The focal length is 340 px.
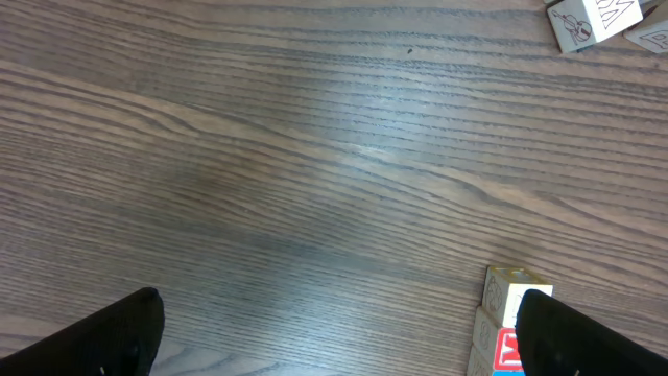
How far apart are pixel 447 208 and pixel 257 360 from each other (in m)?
0.172

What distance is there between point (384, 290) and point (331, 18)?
183 millimetres

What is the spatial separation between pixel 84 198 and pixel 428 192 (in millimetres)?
224

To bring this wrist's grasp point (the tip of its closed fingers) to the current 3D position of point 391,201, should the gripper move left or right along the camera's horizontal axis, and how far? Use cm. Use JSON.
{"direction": "right", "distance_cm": 3.9}

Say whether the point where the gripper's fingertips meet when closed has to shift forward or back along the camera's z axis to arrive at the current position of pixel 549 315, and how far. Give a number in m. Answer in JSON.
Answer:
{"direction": "back", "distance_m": 0.018}

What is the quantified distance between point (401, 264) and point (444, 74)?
130 millimetres

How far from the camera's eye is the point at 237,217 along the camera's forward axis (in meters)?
0.223

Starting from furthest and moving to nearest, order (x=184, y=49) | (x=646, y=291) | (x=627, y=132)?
(x=646, y=291)
(x=627, y=132)
(x=184, y=49)

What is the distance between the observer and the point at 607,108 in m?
0.229

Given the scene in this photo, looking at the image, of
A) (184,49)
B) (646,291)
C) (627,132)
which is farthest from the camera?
(646,291)

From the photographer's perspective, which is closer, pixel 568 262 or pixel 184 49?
pixel 184 49

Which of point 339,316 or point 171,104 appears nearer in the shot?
point 171,104

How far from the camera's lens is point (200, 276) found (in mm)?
228

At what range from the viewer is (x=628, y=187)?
23.9cm

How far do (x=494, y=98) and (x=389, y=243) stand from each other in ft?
0.390

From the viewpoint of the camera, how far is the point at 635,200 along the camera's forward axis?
241 mm

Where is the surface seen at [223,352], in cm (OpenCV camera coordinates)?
(-7.9, 11.5, 23.8)

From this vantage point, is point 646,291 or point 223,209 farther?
point 646,291

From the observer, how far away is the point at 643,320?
0.257m

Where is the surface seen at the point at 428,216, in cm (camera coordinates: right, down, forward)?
(6.4, 1.9, 23.2)

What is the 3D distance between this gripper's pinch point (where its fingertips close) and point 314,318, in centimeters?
15.5

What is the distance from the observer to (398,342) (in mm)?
246

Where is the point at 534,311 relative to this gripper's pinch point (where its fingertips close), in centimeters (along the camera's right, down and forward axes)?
(4.9, -0.4, -1.4)

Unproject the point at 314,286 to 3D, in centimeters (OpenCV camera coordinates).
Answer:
(-1.4, 6.7, 23.5)

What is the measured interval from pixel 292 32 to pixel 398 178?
0.113m

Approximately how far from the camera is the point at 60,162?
210mm

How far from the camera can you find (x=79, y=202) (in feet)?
0.705
